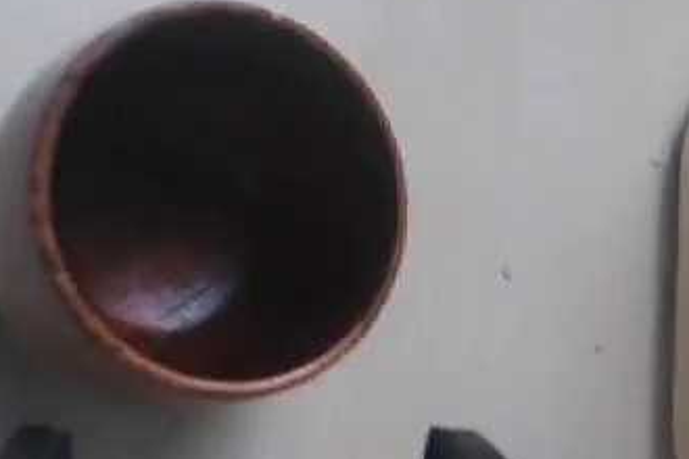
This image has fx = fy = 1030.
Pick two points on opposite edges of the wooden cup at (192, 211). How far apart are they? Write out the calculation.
Real size ≈ 6.6 cm
Edge pixels: (165, 391), (225, 4)
Apparent size = √((225 - 165)² + (391 - 4)²) = 392 px
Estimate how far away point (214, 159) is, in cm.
22.7
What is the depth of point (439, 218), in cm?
27.1
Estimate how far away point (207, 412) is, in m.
0.24
